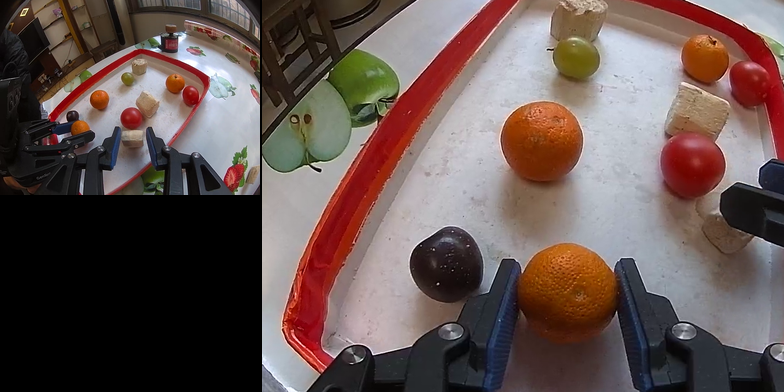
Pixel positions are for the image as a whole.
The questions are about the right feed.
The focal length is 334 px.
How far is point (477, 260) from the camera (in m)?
0.115
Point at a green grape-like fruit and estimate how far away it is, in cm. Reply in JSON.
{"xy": [576, 57], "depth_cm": 18.1}
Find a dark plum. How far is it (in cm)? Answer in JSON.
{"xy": [446, 264], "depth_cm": 10.6}
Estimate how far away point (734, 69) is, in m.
0.202
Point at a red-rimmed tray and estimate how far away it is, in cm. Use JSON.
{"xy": [377, 146], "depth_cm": 12.5}
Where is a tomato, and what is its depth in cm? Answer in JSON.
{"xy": [692, 164], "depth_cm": 14.4}
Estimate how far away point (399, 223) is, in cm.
13.4
